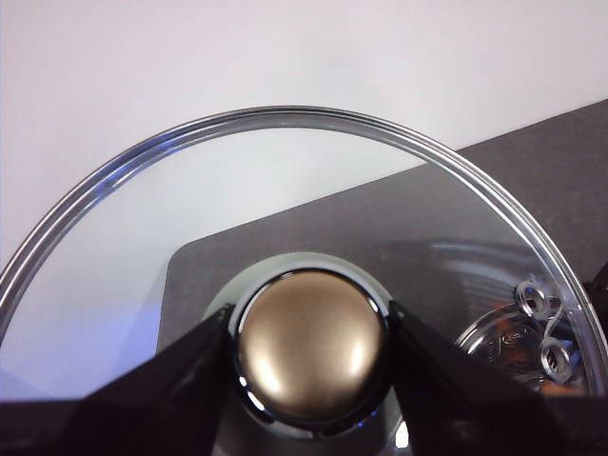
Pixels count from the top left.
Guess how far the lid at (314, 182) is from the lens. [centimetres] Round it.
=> 79 centimetres.
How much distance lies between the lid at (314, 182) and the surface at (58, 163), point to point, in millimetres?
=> 435 millimetres.
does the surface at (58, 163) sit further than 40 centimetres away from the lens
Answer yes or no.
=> Yes.
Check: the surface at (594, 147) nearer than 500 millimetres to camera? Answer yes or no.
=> No.
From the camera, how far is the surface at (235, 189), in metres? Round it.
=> 0.79 metres.
